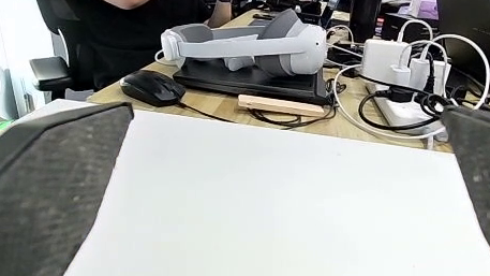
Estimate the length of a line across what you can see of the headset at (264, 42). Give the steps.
True size ≈ 28.4 cm
Endpoints: (161, 42), (326, 42)
Size in pixels = 326 - 161 = 165 px
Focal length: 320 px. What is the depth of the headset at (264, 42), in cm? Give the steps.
Depth = focal length · true size / size in pixels = 320 · 28.4 / 165 = 55.1 cm
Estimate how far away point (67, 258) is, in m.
0.067
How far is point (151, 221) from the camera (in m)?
0.278
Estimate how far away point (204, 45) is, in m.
0.542
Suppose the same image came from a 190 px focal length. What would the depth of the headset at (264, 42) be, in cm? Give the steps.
Depth = focal length · true size / size in pixels = 190 · 28.4 / 165 = 32.7 cm
